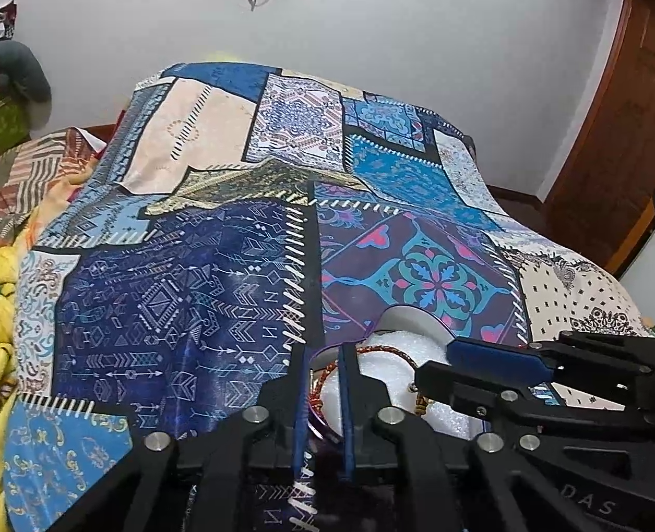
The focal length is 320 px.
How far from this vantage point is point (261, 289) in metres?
0.21

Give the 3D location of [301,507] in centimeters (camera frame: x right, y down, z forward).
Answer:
(-1.2, 11.4, 12.0)

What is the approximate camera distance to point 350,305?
0.22m

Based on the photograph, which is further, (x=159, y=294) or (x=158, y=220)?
(x=158, y=220)

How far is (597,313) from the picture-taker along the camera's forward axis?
268 mm

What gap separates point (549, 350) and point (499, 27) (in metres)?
1.74

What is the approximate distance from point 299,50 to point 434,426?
4.612ft

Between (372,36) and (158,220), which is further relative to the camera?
(372,36)

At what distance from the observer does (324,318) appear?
0.21 metres

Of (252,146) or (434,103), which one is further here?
(434,103)

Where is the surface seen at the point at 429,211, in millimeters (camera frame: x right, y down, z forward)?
(114, -61, 341)

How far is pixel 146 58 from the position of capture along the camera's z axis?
0.97m

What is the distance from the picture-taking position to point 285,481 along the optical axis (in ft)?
0.21

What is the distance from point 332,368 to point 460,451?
96mm

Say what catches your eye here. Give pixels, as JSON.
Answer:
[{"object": "wooden door", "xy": [638, 109]}, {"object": "bracelet", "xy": [388, 351]}]

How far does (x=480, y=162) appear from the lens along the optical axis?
5.584 feet

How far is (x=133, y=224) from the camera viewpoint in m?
0.25

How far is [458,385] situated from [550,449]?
5.4 centimetres
